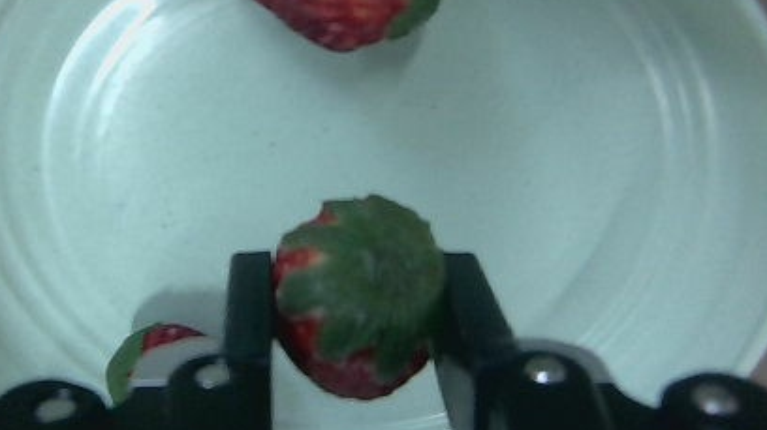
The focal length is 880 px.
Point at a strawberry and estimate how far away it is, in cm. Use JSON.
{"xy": [360, 297], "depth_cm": 13.0}
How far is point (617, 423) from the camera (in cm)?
10.4
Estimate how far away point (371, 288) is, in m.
0.131
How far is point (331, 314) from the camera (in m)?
0.130
